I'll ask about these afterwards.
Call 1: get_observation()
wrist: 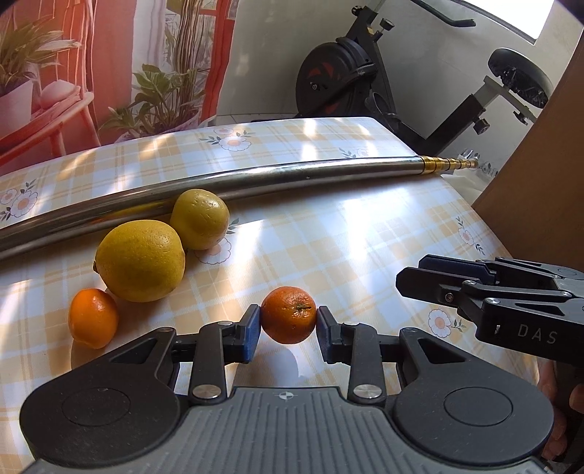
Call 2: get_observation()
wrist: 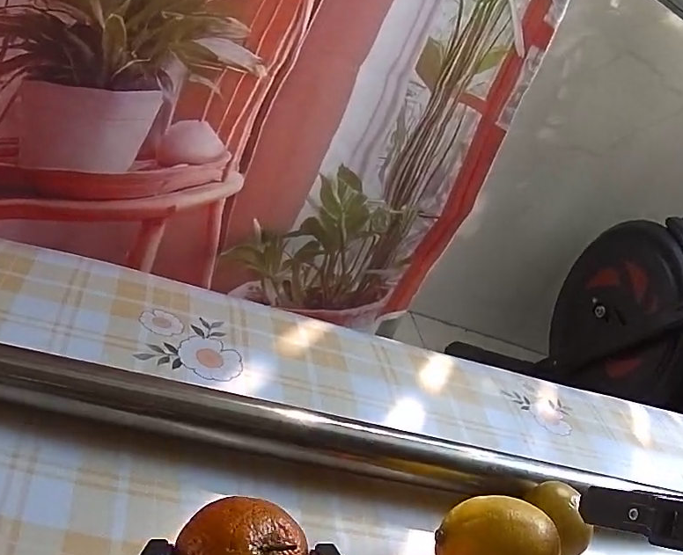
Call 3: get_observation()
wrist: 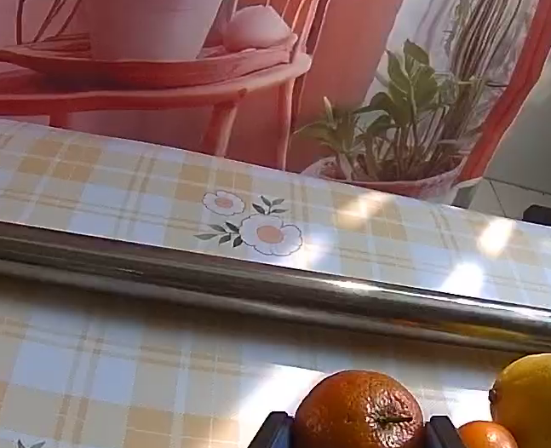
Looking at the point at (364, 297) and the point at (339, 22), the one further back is the point at (339, 22).
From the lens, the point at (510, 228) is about 470 millimetres away.
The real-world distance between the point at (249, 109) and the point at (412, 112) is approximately 292 millimetres.
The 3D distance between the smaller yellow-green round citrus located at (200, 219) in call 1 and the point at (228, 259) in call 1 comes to 44 millimetres.
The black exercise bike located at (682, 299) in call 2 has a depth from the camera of 1196 millimetres.
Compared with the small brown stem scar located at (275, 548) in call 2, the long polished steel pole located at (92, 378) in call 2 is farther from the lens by 152 millimetres.
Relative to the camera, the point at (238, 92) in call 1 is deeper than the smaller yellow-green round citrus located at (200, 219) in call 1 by 1033 millimetres.
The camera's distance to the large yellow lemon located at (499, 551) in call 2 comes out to 276 millimetres.
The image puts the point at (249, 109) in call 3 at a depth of 717 millimetres.
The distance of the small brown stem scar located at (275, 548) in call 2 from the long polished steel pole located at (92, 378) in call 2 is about 182 millimetres.
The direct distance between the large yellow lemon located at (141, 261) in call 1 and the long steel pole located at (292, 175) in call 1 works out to 171 millimetres.
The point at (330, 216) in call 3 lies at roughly 424 millimetres from the camera.
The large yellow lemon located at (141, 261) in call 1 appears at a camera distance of 149 millimetres.
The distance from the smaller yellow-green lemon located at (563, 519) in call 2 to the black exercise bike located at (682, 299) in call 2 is 1045 millimetres.
